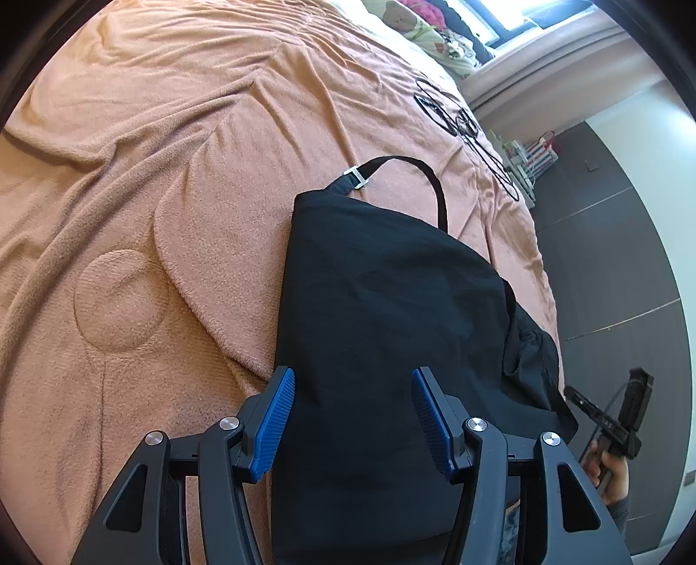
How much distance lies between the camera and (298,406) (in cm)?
11.9

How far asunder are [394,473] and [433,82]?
91.5 centimetres

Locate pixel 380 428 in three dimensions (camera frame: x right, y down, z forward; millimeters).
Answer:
(17, 65, 128)

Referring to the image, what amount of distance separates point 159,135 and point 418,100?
47.2 centimetres

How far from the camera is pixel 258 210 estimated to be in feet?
0.509

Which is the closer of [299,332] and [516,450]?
[516,450]

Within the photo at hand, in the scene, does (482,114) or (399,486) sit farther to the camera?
(482,114)

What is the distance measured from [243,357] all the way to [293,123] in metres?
0.205

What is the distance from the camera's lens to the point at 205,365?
0.114m

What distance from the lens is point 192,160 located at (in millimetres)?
134

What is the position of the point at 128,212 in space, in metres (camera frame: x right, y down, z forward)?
(-0.119, -0.049, 0.104)

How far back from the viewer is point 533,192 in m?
1.346

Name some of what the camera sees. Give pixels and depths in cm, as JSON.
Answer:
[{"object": "metal buckle", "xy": [357, 175], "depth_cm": 22.0}, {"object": "orange blanket", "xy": [173, 173], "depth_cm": 12.5}]

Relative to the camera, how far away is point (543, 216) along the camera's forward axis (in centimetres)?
129.1

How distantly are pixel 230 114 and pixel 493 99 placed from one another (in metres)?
1.566

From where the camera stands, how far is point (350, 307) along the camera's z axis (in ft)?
0.468

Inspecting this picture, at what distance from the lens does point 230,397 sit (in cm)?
11.7

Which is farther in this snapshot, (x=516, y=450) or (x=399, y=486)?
(x=399, y=486)
